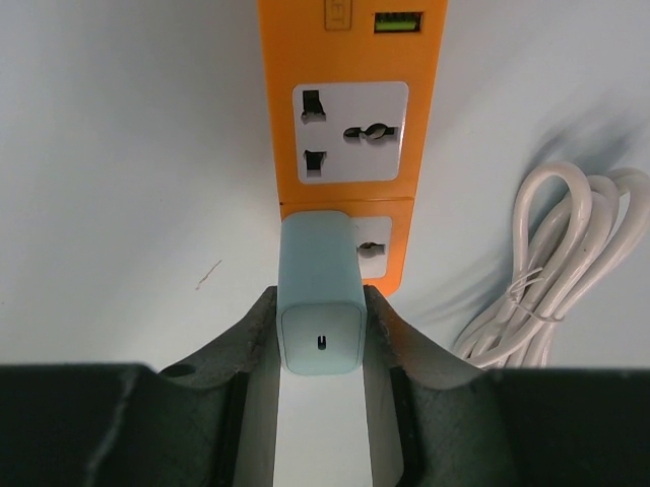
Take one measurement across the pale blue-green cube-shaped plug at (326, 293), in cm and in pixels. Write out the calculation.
Real size: about 2.5 cm
Edge pixels: (277, 293), (363, 293)
Apparent size = 363 - 277 = 86 px
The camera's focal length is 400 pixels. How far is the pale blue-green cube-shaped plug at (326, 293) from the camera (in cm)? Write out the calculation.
Depth = focal length * real size / apparent size = 400 * 2.5 / 86 = 11.6 cm
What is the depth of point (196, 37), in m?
0.124
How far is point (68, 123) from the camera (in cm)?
13.7
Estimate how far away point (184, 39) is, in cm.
12.4
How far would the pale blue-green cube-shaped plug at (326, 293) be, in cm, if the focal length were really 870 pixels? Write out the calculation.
Depth = focal length * real size / apparent size = 870 * 2.5 / 86 = 25.3 cm
